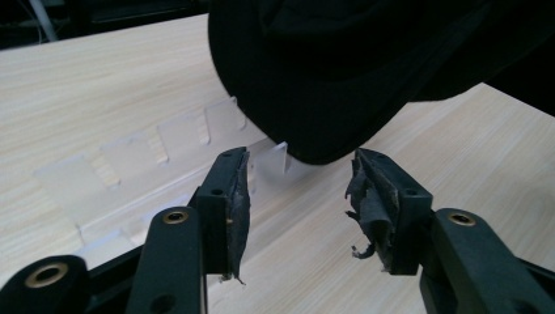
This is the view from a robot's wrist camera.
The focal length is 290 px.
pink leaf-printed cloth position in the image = pink leaf-printed cloth not visible
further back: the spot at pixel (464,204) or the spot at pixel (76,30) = the spot at pixel (76,30)
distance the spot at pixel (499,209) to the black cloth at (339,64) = 9.2 inches
